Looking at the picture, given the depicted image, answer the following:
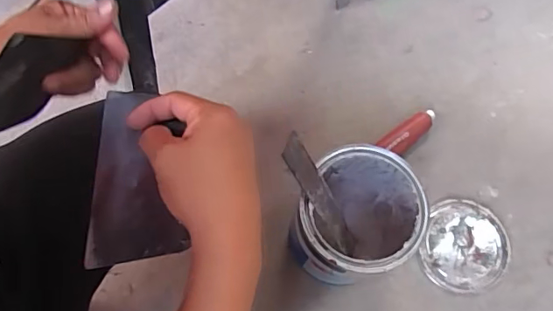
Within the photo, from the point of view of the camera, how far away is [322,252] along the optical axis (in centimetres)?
60.9

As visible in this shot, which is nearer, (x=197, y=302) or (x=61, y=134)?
(x=197, y=302)

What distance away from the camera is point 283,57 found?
912mm

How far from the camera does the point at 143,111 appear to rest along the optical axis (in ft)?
1.204

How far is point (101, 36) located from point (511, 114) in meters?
0.771

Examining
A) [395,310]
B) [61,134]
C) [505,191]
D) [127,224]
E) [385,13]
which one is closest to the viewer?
[127,224]

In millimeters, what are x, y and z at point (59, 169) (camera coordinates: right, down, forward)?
(-234, 16, 534)

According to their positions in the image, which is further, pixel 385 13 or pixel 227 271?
pixel 385 13

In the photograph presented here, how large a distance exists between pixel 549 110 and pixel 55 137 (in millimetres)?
846

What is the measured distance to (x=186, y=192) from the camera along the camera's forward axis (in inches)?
12.37

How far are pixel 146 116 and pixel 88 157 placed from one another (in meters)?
0.205

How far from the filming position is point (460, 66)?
93.8 centimetres

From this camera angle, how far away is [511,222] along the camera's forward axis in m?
0.835

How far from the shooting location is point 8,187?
20.18 inches

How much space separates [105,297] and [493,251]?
2.063 feet

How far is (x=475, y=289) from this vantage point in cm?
79.8

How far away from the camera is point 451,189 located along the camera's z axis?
2.790 feet

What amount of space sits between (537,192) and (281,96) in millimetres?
477

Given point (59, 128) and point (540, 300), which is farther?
point (540, 300)

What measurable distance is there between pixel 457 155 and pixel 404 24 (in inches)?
10.84

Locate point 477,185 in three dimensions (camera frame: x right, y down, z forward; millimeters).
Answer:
(347, 52, 854)

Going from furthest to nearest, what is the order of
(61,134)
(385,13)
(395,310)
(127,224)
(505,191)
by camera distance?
1. (385,13)
2. (505,191)
3. (395,310)
4. (61,134)
5. (127,224)

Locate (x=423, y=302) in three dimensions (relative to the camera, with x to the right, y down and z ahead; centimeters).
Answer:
(23.2, 23.4, 78.3)
